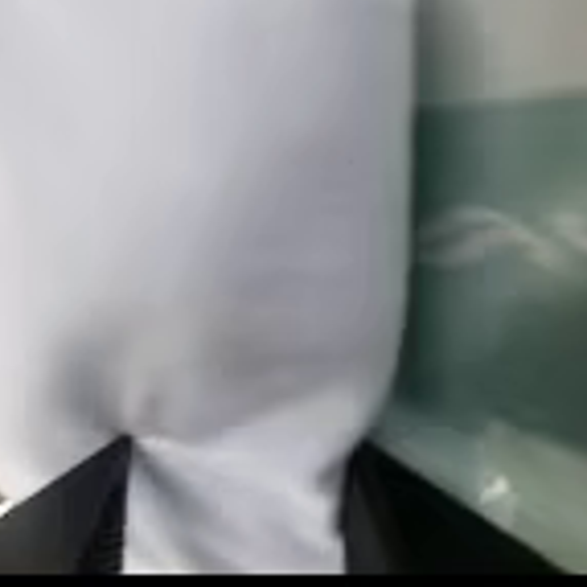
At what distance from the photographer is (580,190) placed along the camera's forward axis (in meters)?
0.126

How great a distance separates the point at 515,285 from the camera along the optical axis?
0.137m

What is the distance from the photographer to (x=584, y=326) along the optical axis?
0.137 metres

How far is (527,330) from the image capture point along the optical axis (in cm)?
14.0

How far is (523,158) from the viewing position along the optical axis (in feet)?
0.422

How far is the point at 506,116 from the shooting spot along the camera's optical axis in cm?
12.7

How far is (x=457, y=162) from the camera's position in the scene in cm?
13.3

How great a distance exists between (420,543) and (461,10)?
7.8 centimetres

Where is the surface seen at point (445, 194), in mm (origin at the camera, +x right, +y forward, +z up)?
(22, 136, 14)

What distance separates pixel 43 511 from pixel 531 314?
81mm

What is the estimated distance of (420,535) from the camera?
5.81 inches

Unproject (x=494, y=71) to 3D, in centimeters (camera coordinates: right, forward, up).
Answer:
(2.6, 12.4, 2.9)

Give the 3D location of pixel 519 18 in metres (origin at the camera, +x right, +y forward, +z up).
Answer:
(0.028, 0.118, 0.034)

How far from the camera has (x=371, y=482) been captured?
17.0 centimetres
